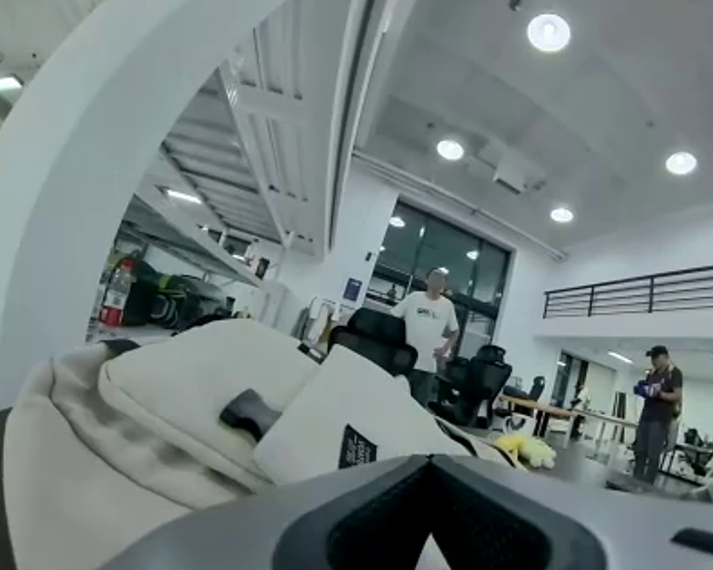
Depth reading at the point at x=313, y=243 in meters?
=> Approx. 5.25 metres
Depth reading at the point at x=371, y=259 in meters?
=> Approx. 5.99 metres
Depth reading at the point at x=625, y=261 in meters?
=> Approx. 4.13 metres
Depth reading at the point at x=210, y=118 in meters?
=> Approx. 0.98 metres
Depth reading at the point at x=426, y=386 in meters?
=> Approx. 2.35 metres
